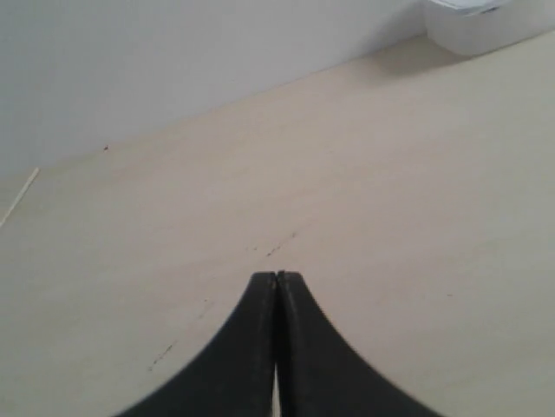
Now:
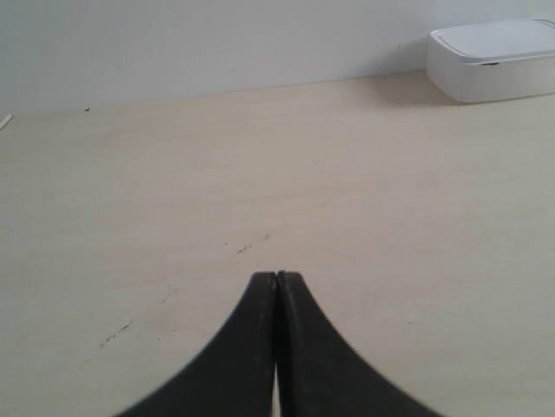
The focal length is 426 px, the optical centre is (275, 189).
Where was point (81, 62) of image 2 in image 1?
[90, 104]
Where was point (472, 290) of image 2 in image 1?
[509, 246]
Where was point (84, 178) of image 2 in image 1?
[112, 213]
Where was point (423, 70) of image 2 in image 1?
[424, 33]
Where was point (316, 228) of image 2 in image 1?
[339, 216]
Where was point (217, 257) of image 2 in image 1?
[246, 263]
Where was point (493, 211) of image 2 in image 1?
[520, 160]
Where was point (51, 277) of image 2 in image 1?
[96, 313]
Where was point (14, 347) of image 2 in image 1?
[71, 386]
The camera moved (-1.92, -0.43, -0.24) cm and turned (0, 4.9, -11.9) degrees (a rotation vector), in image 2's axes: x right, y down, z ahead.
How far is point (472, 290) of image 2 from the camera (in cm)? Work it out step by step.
Match in image 1: (509, 246)
Lens distortion: small
Without the rotation = (509, 246) rotated by (0, -4.9, 11.9) degrees = (448, 285)
Shift in x = 448 - 472 = -24 px
Pixels from centre = 448 - 275 = 173 px
Depth = (focal length * move right - pixels from centre * move ahead) / shift = (426 * (-1.92) - 173 * (-0.24)) / (-24) = (-817.92 - (-41.52)) / (-24) = -776.4 / (-24) = 32.4 cm
